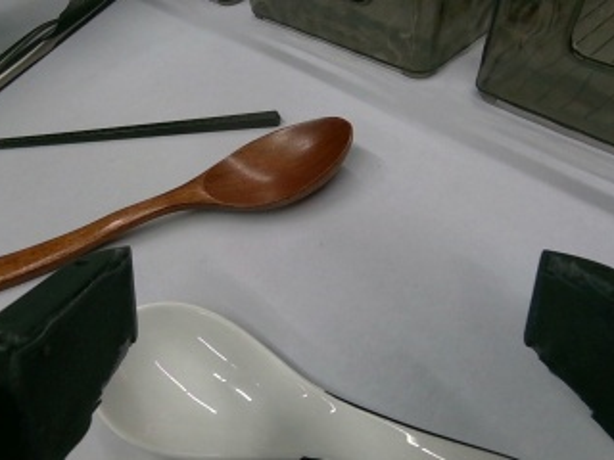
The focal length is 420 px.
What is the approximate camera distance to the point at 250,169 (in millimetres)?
173

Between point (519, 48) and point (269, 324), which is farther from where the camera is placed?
point (519, 48)

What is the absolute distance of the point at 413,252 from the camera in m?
0.15

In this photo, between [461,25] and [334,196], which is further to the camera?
[461,25]

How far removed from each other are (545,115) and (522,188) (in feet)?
0.14

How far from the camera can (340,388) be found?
0.414 ft

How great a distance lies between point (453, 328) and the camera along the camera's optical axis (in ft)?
0.44

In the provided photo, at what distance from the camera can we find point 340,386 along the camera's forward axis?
0.13 metres

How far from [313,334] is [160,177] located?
111mm

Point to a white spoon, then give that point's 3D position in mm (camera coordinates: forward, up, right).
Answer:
(208,368), at (125, -42, -30)

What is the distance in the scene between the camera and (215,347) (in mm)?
126

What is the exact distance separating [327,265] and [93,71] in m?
0.23

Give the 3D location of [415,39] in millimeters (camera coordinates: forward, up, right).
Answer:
(207, 94, 53)

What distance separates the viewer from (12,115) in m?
0.25

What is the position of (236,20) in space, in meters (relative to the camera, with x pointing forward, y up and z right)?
(0.292, 0.149, -0.050)

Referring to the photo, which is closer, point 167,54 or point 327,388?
point 327,388

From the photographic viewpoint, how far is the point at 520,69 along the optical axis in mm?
180

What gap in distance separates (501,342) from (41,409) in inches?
4.78
